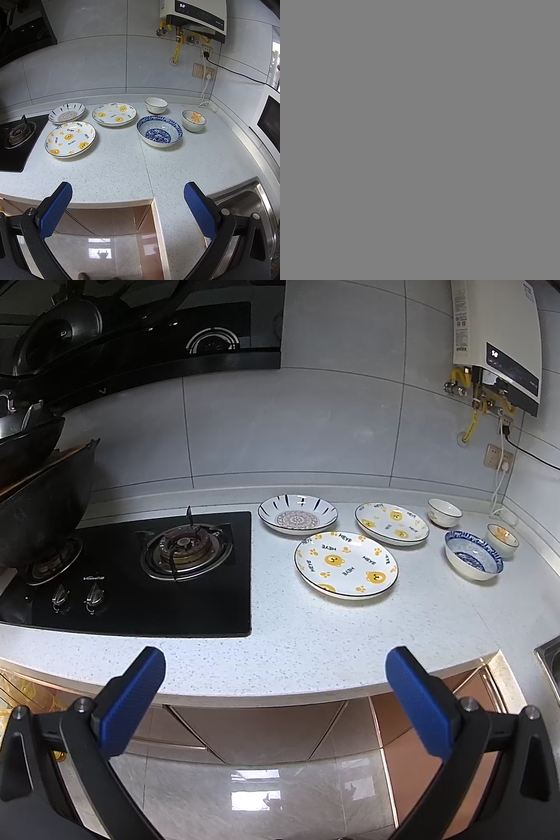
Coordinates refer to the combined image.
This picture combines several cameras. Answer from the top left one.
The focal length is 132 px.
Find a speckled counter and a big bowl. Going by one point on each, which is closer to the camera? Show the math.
Speckled counter: pixel (117, 172), depth ≈ 41.0 cm
Big bowl: pixel (159, 131), depth ≈ 56.3 cm
Comparison: 41.0 < 56.3
Answer: speckled counter
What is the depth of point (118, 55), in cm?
60.3
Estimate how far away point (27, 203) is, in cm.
32.4
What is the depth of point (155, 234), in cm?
31.9
